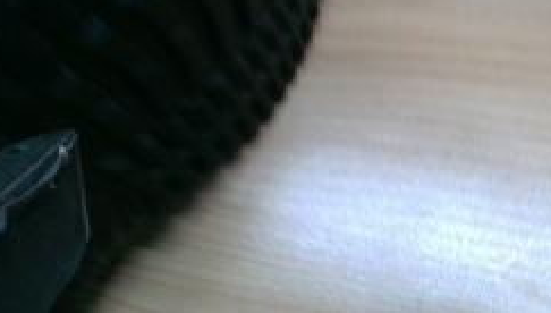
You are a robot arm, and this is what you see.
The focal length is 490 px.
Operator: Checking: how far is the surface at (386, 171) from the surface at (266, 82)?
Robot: 0.049 m
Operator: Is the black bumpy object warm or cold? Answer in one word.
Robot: Unknown
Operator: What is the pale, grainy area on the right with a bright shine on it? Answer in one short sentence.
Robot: It is a flat surface that looks like light wood.
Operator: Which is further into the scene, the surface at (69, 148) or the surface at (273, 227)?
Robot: the surface at (273, 227)
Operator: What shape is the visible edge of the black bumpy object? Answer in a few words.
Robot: Curved, with small bumps
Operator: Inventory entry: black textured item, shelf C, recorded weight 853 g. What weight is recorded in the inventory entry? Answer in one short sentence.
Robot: The recorded weight is 853 g.
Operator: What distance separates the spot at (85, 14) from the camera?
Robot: 0.099 m
